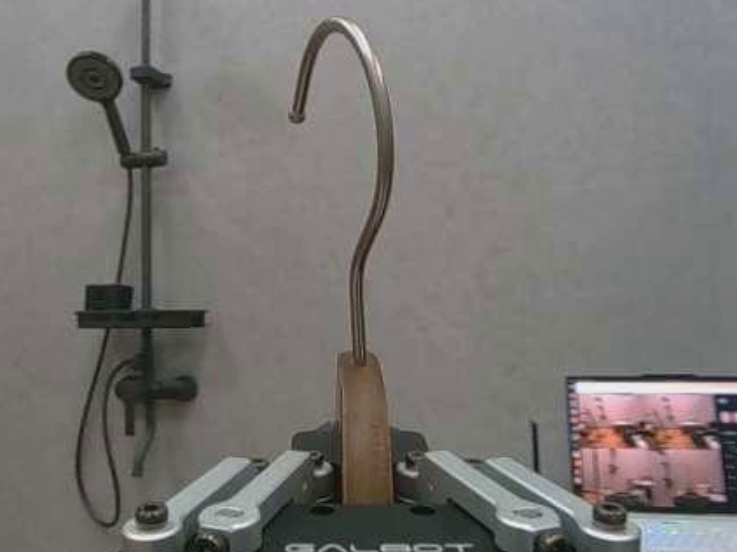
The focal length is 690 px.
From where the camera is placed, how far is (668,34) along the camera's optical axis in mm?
1404

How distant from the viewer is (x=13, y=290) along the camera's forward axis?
5.471 ft

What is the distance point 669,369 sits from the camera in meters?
1.39

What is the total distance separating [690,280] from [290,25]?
1009 mm

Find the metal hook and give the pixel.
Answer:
(385, 161)

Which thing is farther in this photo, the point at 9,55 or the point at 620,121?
the point at 9,55

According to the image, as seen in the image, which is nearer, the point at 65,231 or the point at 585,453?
the point at 585,453

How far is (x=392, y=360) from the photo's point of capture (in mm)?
1484

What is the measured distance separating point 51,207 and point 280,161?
60.4cm

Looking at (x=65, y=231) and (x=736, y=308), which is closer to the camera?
(x=736, y=308)

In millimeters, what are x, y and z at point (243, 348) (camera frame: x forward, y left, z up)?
(1549, 286, -166)

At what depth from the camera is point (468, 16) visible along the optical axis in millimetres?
1477

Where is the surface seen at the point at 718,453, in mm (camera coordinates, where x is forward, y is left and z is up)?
(1189, -592, -301)

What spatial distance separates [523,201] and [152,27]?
3.161 feet

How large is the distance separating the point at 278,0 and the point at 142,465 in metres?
1.10

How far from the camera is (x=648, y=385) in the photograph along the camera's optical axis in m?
1.23

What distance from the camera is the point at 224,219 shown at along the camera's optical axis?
1.57 metres

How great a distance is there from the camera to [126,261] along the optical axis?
5.285ft
